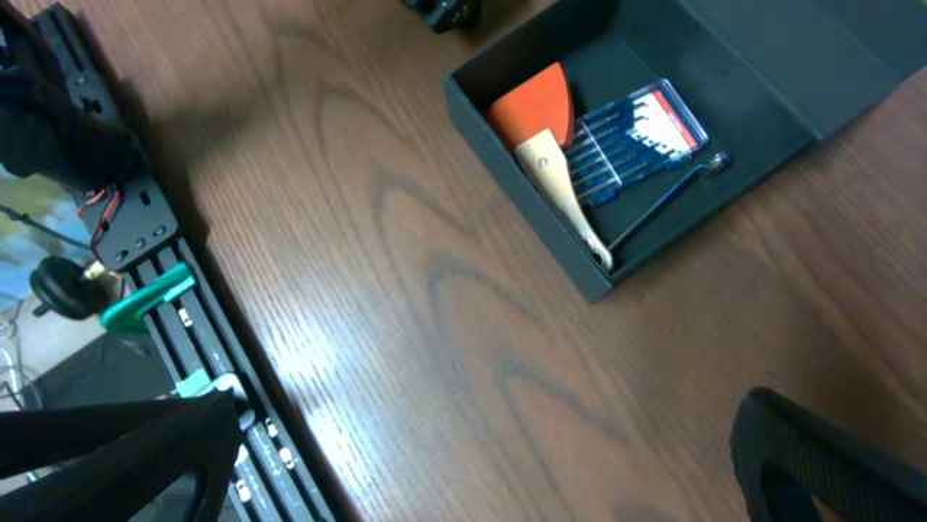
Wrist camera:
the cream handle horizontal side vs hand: right
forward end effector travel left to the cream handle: 30.5 cm
